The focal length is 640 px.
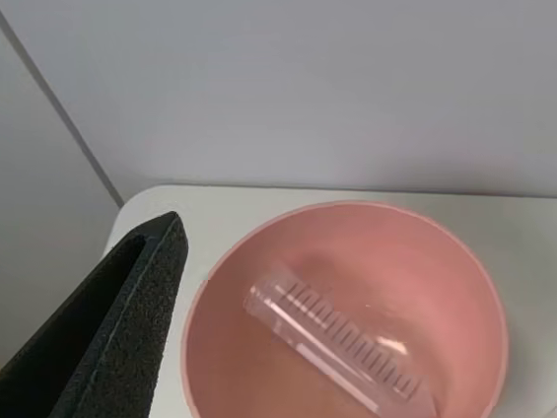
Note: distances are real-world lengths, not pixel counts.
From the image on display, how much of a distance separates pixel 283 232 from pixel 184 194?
135 millimetres

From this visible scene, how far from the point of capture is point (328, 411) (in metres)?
0.336

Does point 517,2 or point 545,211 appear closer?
point 517,2

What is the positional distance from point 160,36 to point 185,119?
0.062 metres

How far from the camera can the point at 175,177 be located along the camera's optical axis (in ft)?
1.480

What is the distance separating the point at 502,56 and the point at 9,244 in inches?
17.66

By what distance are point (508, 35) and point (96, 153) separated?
0.272 metres

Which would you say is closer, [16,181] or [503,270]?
[503,270]

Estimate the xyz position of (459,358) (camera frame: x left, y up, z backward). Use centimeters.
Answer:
(-9.2, -7.6, -31.0)

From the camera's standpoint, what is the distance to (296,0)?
0.316 m

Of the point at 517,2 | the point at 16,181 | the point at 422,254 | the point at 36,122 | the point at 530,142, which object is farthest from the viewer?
the point at 16,181

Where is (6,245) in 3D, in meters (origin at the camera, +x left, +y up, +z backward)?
(0.227, -0.033, -0.588)

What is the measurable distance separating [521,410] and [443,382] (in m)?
0.049

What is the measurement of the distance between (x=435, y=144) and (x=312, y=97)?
0.079 m

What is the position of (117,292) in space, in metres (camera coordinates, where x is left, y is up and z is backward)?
(0.023, -0.013, -0.100)

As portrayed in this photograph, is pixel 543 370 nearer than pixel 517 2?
No

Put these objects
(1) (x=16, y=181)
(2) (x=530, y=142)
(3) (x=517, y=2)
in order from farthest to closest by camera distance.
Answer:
(1) (x=16, y=181), (2) (x=530, y=142), (3) (x=517, y=2)

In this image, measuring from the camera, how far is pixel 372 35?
322 mm

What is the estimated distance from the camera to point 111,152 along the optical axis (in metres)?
0.440

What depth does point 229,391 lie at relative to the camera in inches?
12.42

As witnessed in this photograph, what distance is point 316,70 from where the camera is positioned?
348 millimetres

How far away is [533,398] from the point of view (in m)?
0.325

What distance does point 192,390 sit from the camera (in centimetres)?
28.8
